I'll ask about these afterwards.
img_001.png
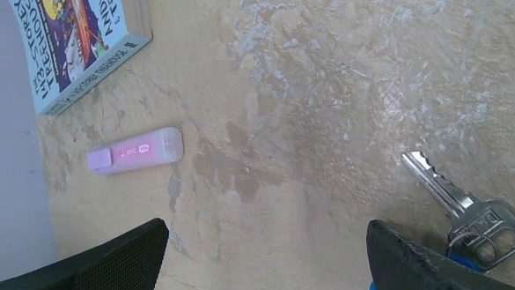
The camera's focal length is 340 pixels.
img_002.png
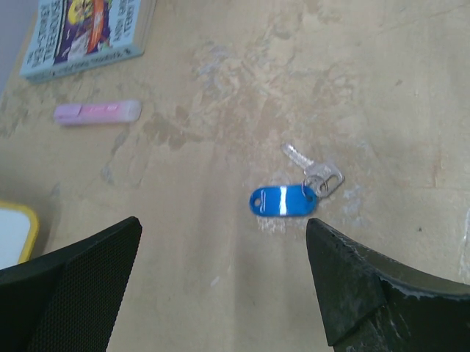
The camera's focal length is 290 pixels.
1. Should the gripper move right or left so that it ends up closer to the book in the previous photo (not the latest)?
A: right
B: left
B
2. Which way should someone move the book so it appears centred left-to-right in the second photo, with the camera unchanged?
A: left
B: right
B
